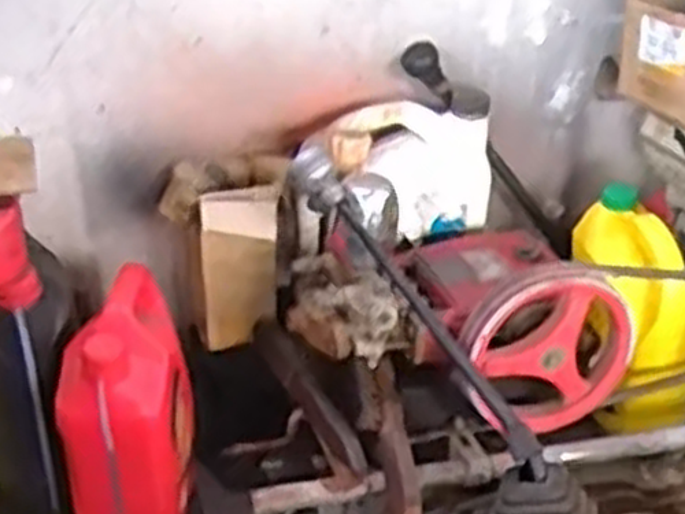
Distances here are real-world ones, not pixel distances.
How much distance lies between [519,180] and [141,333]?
55.0 cm

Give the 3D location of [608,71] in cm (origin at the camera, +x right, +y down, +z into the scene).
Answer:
(32.1, -22.3, 127.0)

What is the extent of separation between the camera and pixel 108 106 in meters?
1.14

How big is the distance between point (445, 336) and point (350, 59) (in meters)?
0.35

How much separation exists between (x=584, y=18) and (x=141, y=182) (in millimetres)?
559

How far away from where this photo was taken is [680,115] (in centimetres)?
113.3

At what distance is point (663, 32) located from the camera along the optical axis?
1114mm

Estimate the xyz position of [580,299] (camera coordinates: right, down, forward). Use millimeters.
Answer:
(240, 43, 1063)

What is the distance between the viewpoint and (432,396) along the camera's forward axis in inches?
44.03

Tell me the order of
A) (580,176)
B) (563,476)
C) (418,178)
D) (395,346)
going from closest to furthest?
(563,476) → (395,346) → (418,178) → (580,176)

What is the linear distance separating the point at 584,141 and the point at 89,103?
2.032 ft

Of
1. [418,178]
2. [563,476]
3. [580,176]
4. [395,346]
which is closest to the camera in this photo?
[563,476]

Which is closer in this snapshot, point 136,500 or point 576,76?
point 136,500

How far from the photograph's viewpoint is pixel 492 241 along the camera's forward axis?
1.22 m

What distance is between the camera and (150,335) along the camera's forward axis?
1.10 meters

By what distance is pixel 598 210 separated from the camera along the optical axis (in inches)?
48.85

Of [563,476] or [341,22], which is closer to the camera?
[563,476]

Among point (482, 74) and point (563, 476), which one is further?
point (482, 74)

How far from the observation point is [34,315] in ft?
3.48

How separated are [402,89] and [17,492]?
2.116 ft

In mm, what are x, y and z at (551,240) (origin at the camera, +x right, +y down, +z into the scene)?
(279, -22, 1404)

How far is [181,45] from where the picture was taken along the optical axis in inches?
44.30

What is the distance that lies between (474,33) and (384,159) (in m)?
0.18
